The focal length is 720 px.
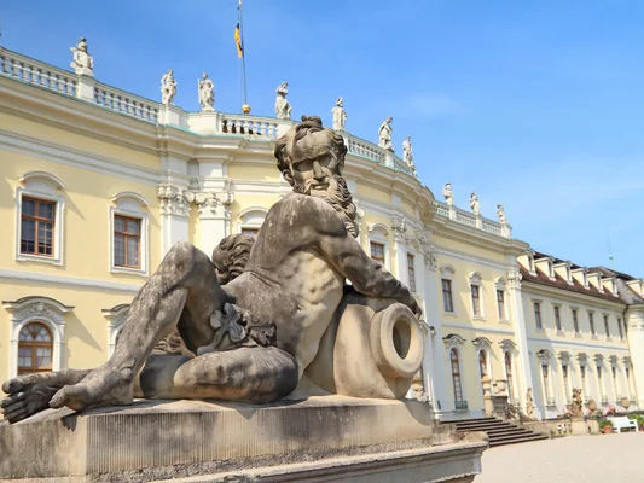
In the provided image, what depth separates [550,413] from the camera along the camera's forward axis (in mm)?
35138

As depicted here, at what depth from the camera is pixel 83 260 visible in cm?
1791

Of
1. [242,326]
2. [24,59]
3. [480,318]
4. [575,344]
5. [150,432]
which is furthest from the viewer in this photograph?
[575,344]

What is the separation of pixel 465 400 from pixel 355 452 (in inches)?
1074

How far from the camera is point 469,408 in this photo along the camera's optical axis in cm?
2903

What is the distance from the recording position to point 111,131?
19170mm

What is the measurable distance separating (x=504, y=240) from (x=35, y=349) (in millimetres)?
23669

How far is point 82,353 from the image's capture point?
1728 cm

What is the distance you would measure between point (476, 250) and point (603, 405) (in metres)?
15.0

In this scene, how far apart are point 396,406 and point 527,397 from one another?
3075 cm

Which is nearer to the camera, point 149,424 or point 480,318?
point 149,424

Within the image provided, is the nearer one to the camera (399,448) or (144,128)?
(399,448)

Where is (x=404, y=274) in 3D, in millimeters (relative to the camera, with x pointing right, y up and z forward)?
(2849, -1152, 24911)

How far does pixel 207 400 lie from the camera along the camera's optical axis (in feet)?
9.34

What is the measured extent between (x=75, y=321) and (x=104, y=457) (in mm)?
15897

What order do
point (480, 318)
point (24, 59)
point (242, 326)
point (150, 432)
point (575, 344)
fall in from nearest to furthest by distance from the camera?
point (150, 432) < point (242, 326) < point (24, 59) < point (480, 318) < point (575, 344)

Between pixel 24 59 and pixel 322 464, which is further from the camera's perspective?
pixel 24 59

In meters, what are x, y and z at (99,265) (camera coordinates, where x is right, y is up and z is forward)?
(-5.61, -0.59, 18.25)

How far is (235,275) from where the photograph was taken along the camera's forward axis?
12.3 feet

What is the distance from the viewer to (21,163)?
17.1 metres

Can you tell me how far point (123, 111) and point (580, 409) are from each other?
23.3 m

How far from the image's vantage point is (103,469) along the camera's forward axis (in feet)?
7.80

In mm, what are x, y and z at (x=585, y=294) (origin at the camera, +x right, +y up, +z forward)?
(15314, -3056, 41604)
